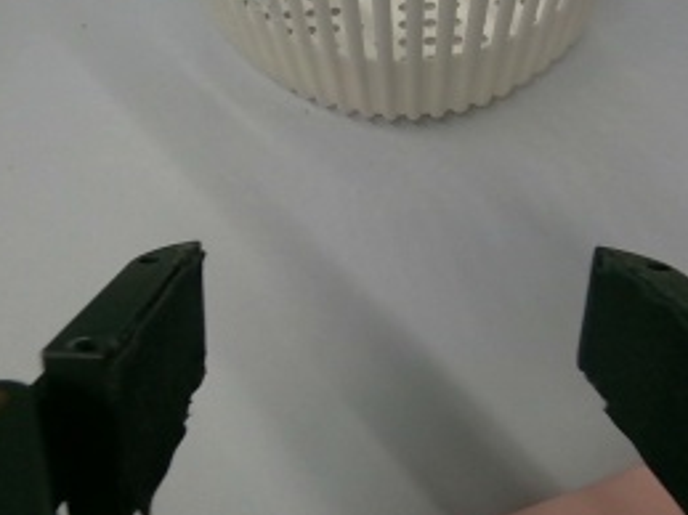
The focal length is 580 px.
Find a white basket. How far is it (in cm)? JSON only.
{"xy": [397, 33], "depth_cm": 15.0}
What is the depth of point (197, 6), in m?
0.222
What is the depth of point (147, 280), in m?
0.083
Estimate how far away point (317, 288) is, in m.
0.165
